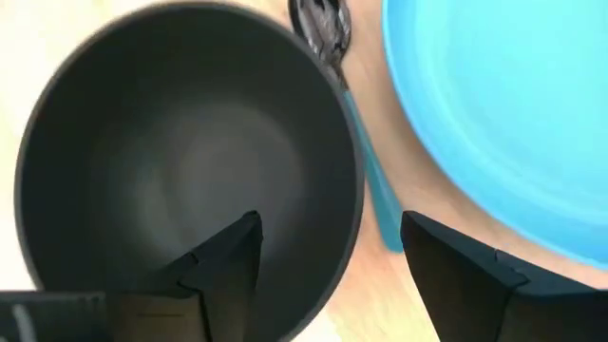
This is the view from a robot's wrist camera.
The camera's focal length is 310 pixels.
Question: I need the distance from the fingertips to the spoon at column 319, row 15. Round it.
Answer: Approx. 13 cm.

